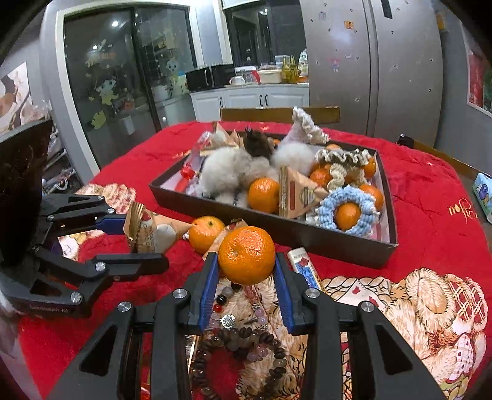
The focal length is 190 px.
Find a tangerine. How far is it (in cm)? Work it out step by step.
Position in the image: (263, 190)
Endpoints: (248, 194), (278, 195)
Apparent span = sqrt((278 - 248)**2 + (195 - 194)**2) = 30 px
Real span ~ 3.4 cm
Depth = focal length * real span / apparent span = 190 * 3.4 / 30 = 21.5 cm
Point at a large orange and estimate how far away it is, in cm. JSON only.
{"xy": [246, 252], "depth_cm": 10.5}
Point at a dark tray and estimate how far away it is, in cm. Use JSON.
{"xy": [371, 253], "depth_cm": 14.3}
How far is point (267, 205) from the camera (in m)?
0.205
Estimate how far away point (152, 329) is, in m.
0.063
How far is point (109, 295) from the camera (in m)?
0.161
